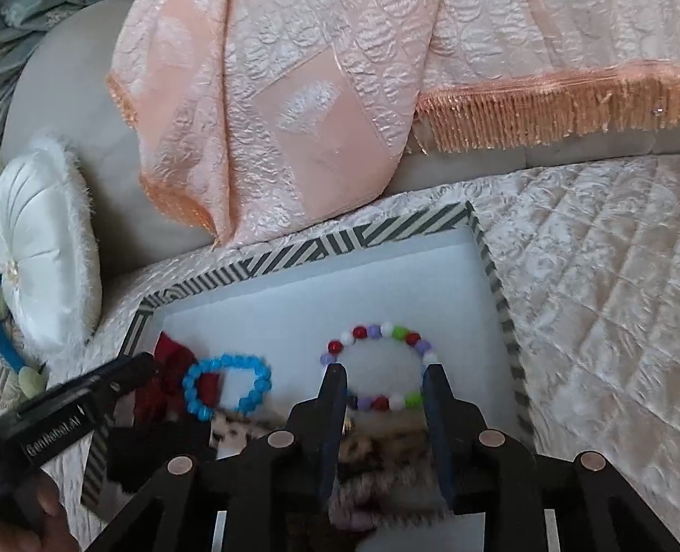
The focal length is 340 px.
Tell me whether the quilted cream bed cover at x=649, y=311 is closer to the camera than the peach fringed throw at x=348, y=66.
Yes
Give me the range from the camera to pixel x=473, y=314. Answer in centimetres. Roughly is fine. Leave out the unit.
19
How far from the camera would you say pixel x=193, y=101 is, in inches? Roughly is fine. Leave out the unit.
11
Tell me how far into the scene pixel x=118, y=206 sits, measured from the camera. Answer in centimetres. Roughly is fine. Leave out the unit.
44
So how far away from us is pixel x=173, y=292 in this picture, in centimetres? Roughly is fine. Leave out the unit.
31
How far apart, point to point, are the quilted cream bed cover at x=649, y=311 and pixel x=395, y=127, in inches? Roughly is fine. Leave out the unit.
9
